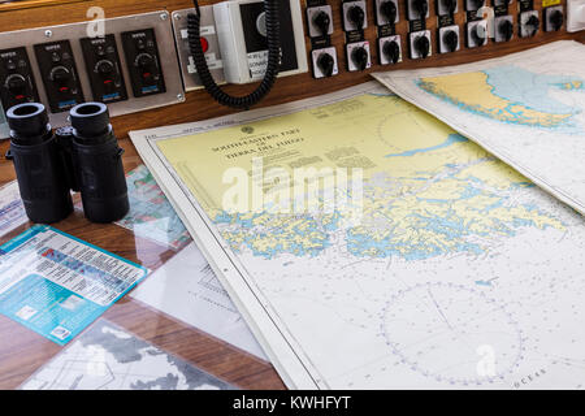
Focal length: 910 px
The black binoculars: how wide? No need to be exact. 154 mm.
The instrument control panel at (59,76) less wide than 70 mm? Yes.
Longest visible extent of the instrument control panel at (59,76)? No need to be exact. 94 mm.
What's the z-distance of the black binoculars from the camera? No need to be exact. 1127 mm.
